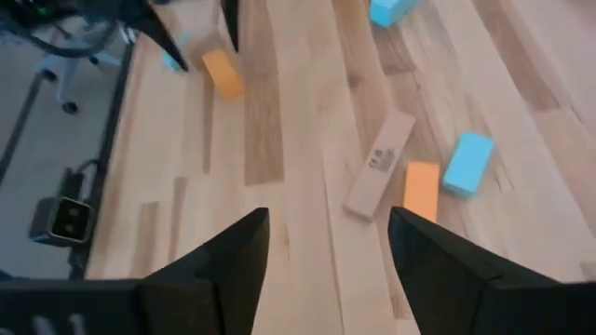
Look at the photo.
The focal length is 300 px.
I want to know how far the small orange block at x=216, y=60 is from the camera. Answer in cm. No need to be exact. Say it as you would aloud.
thirty-nine centimetres
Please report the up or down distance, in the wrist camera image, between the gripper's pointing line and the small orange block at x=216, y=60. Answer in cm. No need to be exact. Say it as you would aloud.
up: five centimetres
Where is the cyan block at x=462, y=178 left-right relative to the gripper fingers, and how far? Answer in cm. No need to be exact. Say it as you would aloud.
right: fourteen centimetres
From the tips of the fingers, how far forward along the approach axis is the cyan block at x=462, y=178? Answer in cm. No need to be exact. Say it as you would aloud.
sixteen centimetres
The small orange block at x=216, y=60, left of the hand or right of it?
left
